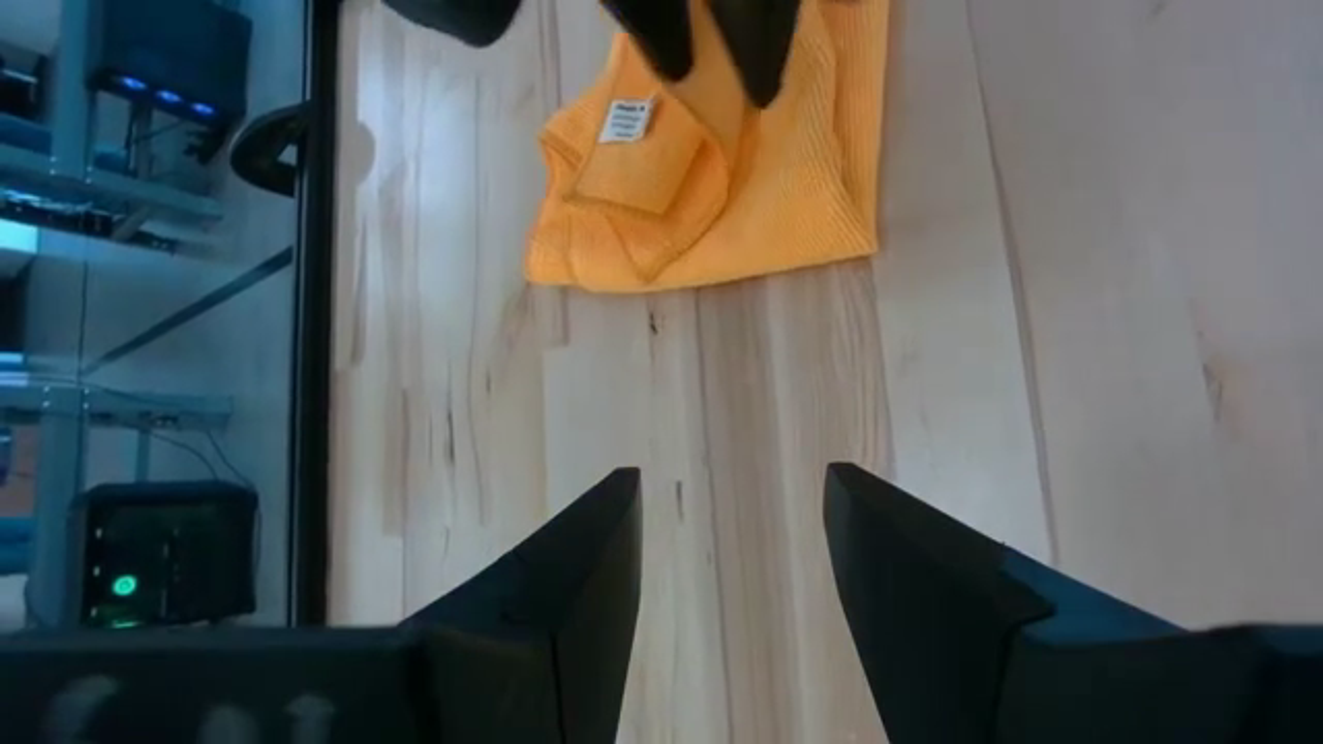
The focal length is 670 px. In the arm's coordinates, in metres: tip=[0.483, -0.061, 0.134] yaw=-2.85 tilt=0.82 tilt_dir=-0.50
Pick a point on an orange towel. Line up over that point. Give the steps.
Orange towel: pixel (732, 197)
Spot straight below the gripper: (956, 505)
Offset right in the picture: about -0.068 m
Offset up in the picture: about 0.119 m
Picture right, in the arm's axes = (cos(yaw), sin(yaw)) = (cos(-2.85), sin(-2.85)) = (-0.958, -0.287)
Picture up, in the arm's axes = (-sin(yaw), cos(yaw)) = (0.287, -0.958)
Move = offset right * picture right + offset up * picture up = -0.068 * (-0.958, -0.287) + 0.119 * (0.287, -0.958) = (0.099, -0.094) m
Goal = tip + move = (0.483, -0.061) + (0.099, -0.094) = (0.582, -0.155) m
Distance to move = sqrt(0.099^2 + (-0.094)^2) = 0.137 m
Lined up already (within 0.02 m)? 0.137 >= 0.02, so no
